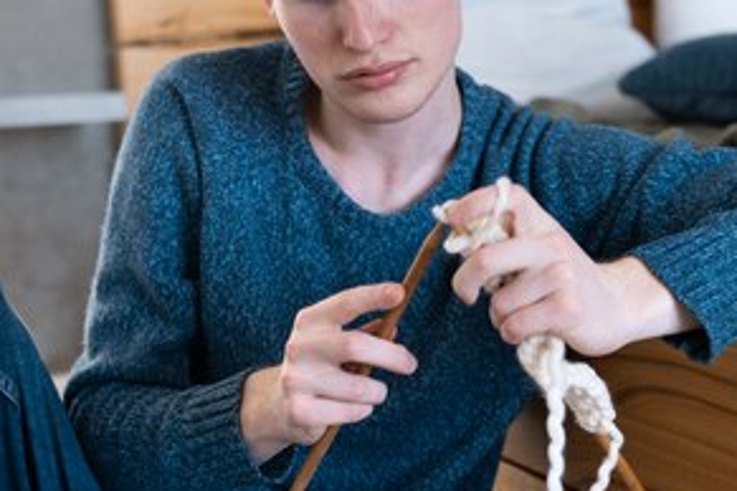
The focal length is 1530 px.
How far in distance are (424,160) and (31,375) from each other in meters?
0.34

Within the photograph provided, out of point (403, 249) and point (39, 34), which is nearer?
point (403, 249)

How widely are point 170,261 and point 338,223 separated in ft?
0.43

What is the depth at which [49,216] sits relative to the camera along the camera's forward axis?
8.18 ft

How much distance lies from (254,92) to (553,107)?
88 cm

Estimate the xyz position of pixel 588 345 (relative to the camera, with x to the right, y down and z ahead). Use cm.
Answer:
(14, 6, 94)

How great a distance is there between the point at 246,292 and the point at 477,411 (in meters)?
0.21

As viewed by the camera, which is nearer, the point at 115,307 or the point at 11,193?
the point at 115,307

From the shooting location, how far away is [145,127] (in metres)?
1.22

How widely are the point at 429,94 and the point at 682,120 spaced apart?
0.97 m

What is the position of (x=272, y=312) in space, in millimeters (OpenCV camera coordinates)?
(-73, 51, 1175)

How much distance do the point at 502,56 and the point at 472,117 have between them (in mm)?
1068

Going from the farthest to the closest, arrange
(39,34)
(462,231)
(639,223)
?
1. (39,34)
2. (639,223)
3. (462,231)

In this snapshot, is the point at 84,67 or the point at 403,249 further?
the point at 84,67

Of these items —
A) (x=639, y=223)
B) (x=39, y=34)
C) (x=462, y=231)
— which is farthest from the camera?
(x=39, y=34)

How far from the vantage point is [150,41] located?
8.06 feet

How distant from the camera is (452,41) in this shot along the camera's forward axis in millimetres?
1109

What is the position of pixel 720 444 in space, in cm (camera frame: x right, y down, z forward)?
(26, 15, 113)

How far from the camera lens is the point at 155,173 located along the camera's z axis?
120cm

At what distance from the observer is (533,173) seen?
3.95 feet

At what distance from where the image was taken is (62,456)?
3.58 ft

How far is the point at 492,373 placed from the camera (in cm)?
119

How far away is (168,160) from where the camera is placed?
1199 mm
